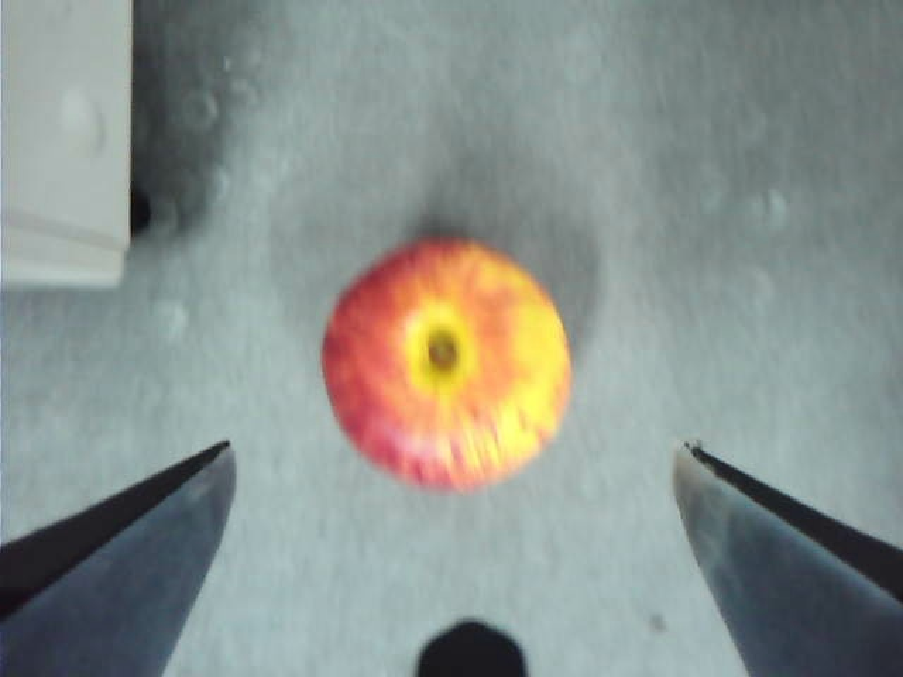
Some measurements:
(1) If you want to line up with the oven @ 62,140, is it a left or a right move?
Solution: left
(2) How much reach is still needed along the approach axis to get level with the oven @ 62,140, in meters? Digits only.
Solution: 0.070
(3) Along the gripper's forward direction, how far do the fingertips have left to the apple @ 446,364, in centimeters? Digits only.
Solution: 4.8
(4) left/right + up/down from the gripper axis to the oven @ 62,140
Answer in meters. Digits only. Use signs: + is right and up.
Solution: [-0.111, 0.059]
